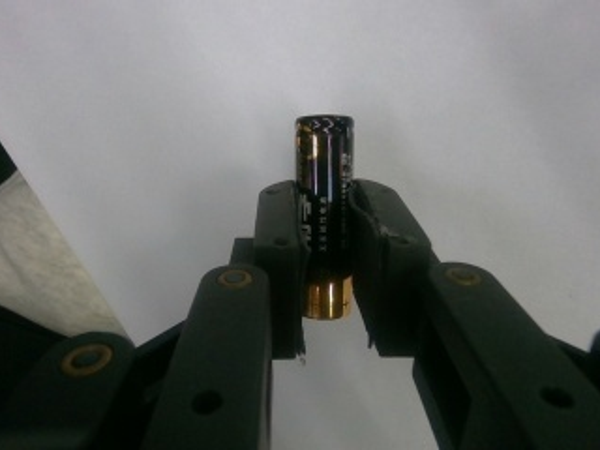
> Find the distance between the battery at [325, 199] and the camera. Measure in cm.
9.6 centimeters from the camera.
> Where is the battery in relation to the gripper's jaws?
The battery is between the two dark jaws of the gripper.
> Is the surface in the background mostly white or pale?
Yes, it is.
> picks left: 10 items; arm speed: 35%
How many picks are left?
10 items
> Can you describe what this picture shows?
A dark robotic gripper holds a black and gold cylindrical battery above a plain white surface.
